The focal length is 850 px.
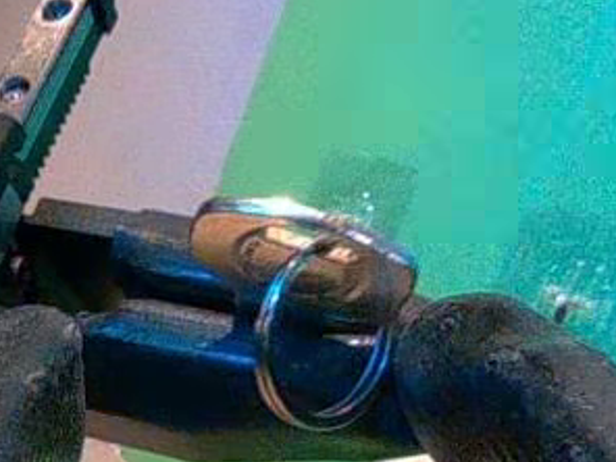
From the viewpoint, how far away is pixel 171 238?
0.13 m

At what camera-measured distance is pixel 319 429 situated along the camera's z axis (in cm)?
11.0

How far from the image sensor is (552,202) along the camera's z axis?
0.941 feet

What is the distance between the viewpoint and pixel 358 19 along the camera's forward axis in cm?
37.3

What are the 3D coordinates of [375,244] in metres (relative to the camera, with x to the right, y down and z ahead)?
(0.008, 0.002, 0.105)

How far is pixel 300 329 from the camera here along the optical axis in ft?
0.36

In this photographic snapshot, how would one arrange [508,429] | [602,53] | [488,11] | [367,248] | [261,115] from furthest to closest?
[261,115] → [488,11] → [602,53] → [367,248] → [508,429]

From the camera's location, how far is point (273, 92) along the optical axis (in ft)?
1.33

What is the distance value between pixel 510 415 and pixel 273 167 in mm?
316

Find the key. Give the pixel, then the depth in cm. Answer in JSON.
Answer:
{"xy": [300, 242], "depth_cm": 10.4}

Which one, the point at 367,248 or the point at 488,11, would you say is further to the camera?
the point at 488,11

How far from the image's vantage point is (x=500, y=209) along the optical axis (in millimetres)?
300

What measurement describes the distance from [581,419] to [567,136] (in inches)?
9.05

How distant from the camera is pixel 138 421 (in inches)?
4.64

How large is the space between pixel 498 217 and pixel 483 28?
7.4cm

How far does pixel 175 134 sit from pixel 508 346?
39.1 centimetres

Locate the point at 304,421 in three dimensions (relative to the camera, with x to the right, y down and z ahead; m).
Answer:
(-0.001, 0.025, 0.110)

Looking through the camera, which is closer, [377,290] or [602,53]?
[377,290]

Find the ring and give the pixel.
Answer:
[321, 346]
